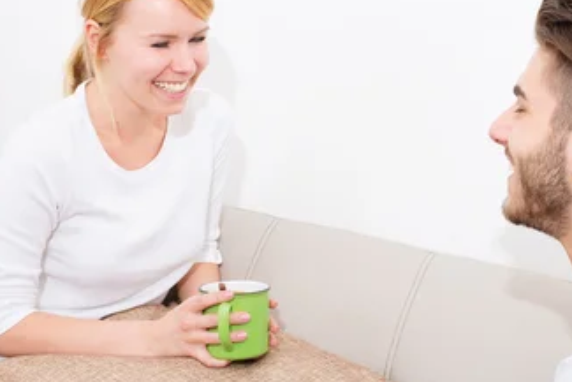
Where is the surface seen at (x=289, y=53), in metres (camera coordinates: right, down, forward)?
(0.01, -0.28, 1.94)

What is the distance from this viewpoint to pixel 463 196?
1.73 m

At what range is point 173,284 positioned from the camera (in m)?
1.77

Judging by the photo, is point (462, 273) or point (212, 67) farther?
point (212, 67)

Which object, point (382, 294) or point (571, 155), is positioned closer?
point (571, 155)

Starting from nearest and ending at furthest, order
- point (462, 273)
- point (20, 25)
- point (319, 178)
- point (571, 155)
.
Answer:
point (571, 155) < point (462, 273) < point (319, 178) < point (20, 25)

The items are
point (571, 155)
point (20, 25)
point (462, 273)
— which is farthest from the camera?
point (20, 25)

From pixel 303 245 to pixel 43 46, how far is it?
959mm

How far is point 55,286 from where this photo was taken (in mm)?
1663

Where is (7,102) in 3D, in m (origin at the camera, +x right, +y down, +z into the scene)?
(-0.69, -0.22, 2.44)

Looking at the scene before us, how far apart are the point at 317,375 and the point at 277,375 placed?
2.4 inches

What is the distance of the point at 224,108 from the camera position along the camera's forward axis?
1.85 m

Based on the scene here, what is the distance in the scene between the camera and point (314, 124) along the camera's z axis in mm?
1922

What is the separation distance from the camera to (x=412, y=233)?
71.2 inches

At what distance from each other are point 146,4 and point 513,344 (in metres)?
0.81

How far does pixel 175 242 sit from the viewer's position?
68.0 inches

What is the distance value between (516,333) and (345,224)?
0.51 meters

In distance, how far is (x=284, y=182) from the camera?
1.99 meters

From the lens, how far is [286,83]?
1954mm

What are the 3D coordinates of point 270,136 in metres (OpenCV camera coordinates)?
(-0.03, -0.11, 1.99)

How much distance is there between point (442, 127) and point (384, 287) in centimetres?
32

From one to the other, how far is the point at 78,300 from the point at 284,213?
50 cm

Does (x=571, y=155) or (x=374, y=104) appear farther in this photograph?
(x=374, y=104)
